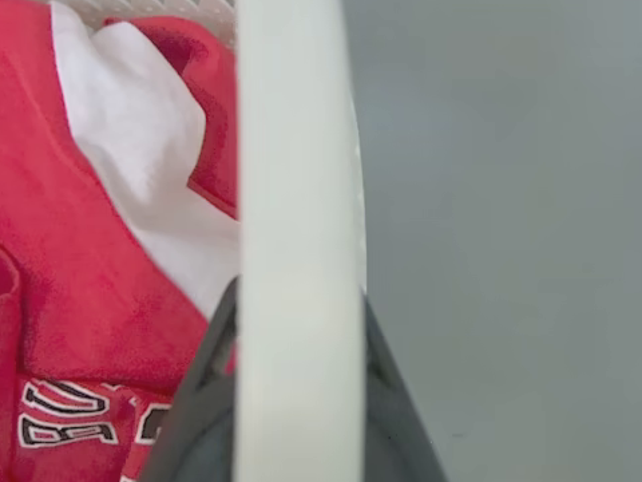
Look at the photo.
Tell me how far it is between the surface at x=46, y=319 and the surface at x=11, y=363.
1.4 cm
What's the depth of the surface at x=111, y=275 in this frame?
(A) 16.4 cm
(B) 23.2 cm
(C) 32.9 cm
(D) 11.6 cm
(A)
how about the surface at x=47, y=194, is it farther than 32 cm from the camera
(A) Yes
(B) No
(B)
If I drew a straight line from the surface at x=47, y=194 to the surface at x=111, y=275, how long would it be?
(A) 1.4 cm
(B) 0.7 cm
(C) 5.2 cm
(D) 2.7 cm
(D)
